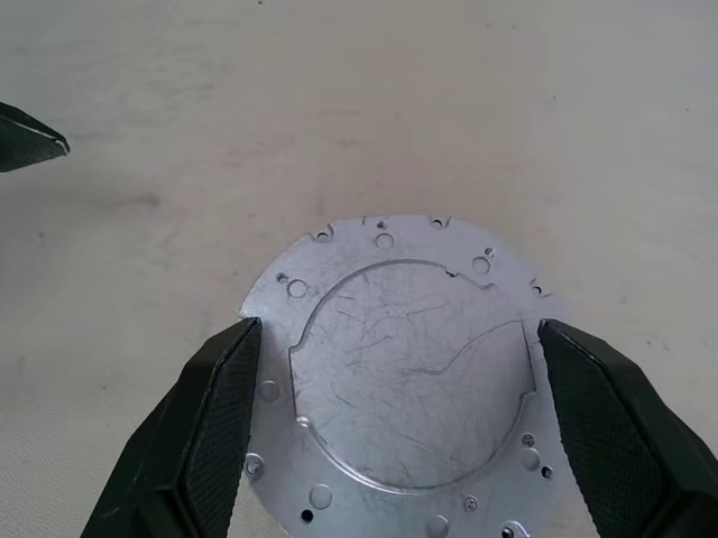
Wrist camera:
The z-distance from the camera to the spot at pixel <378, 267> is 0.111 metres.
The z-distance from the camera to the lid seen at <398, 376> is 0.099 metres.
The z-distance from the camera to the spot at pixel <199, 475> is 0.065 metres.
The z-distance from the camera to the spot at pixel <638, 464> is 0.065 metres.
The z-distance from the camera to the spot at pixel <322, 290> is 0.108 metres.
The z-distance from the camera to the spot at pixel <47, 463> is 0.130 metres.
